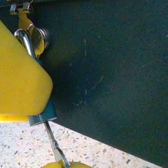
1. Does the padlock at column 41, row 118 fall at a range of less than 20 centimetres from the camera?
Yes
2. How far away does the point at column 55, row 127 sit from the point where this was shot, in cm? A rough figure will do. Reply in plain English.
From the lens, the point at column 55, row 127 is about 21 centimetres away.
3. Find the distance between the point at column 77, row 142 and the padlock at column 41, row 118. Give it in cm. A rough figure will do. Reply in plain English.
In the real scene, the point at column 77, row 142 and the padlock at column 41, row 118 are separated by 11 centimetres, point to point.
